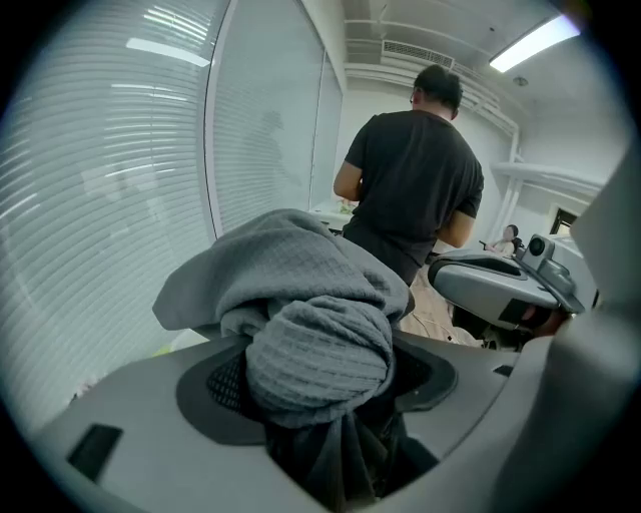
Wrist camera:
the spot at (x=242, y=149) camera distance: 20 in
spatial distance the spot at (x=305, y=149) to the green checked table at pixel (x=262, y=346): no green checked table in view
